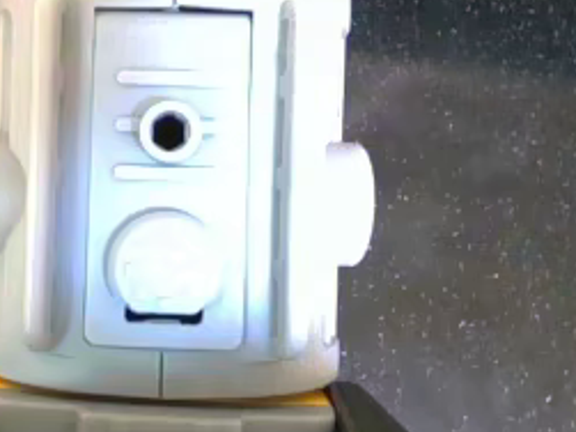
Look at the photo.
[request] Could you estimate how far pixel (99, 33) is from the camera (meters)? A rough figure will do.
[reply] Approximately 0.08m
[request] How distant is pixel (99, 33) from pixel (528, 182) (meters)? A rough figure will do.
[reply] Approximately 0.17m
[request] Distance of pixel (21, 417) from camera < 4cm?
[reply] No
